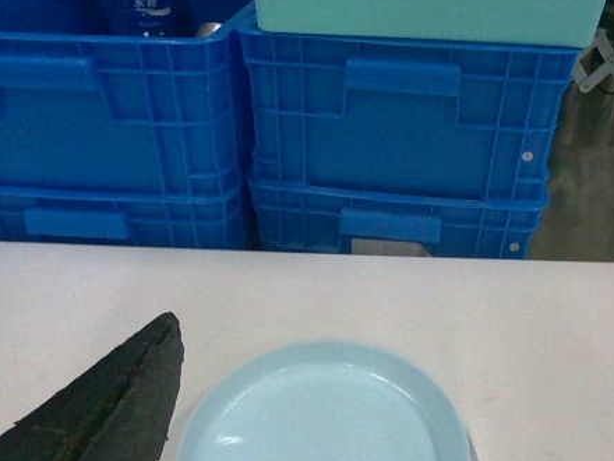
How much farther off is the spot at 144,264 than the spot at 359,0?
9.1cm
Does the spot at 450,50 sit beyond the 70cm mark from the camera?
No
Depth ordering question: the spot at 526,201 in front of the spot at 172,34 relative to the camera?
Yes
